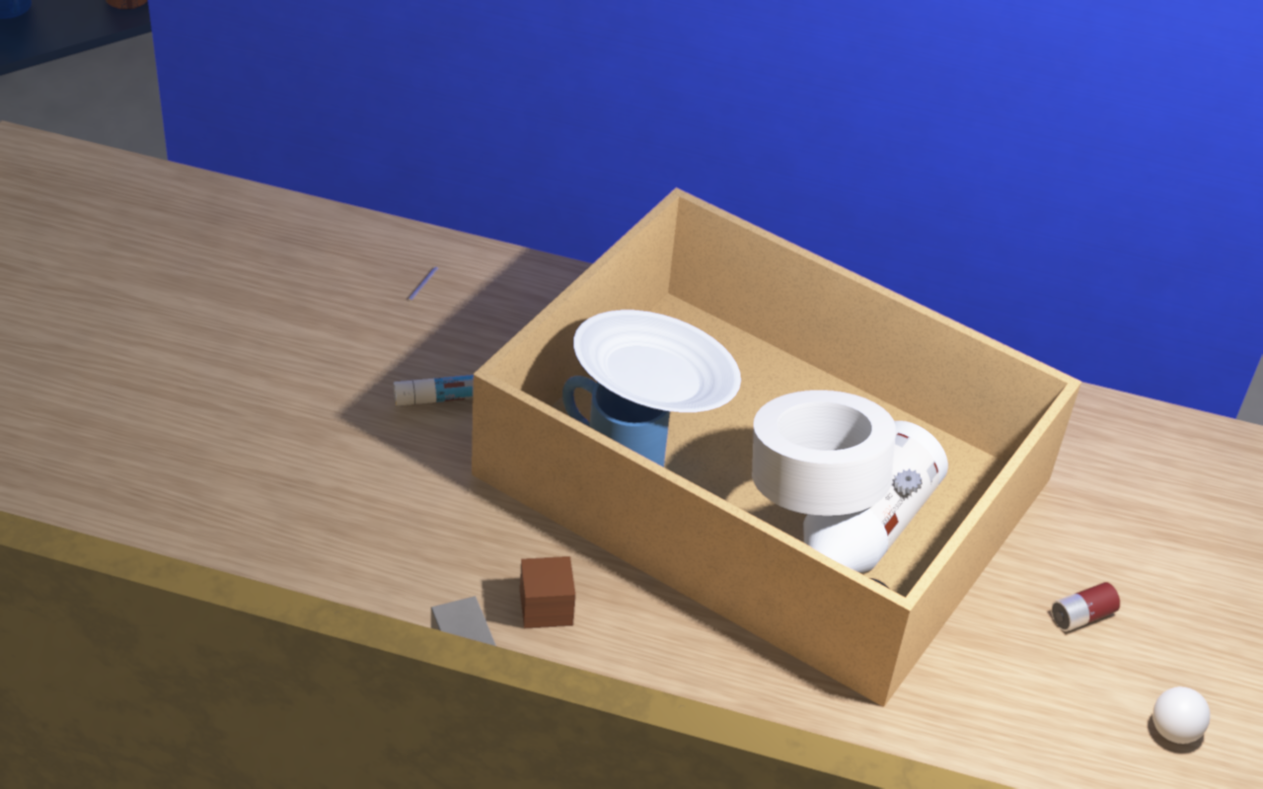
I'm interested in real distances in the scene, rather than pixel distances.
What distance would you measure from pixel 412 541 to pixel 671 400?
0.790 feet

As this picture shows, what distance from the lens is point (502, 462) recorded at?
165.0cm

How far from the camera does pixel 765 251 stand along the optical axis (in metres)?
1.756

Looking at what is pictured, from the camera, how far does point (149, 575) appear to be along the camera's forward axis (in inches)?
38.69

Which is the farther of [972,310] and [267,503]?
[972,310]

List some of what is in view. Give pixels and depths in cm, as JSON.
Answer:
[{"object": "battery", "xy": [1085, 606], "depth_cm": 160.1}]

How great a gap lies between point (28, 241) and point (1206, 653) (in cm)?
111.0

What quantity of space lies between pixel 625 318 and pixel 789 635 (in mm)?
313

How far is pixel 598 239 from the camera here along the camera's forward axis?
2320mm

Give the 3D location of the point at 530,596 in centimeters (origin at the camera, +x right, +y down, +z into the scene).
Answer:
(-7.9, 15.7, 155.0)

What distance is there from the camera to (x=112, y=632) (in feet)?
3.333

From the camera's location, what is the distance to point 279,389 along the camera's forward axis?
1.743 m

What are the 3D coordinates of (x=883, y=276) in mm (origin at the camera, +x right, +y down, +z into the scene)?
(283, -132, 2240)

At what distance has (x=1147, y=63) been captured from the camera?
1.963m

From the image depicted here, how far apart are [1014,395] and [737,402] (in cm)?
24.4

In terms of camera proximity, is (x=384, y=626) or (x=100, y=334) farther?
(x=100, y=334)

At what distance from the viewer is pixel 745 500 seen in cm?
168.5

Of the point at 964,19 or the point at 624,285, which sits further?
the point at 964,19
